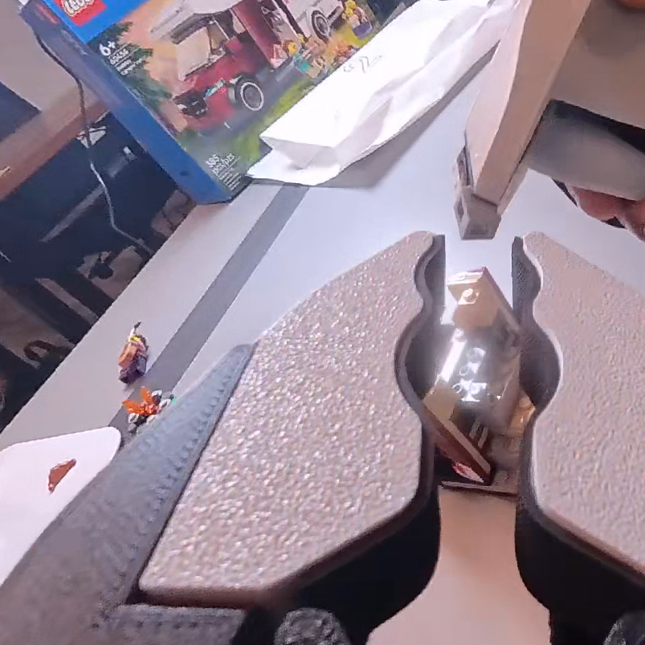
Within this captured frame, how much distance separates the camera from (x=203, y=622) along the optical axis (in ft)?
0.22

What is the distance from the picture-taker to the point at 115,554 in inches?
2.95

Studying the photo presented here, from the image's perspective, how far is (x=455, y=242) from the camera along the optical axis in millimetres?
376

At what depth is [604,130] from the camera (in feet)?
0.54
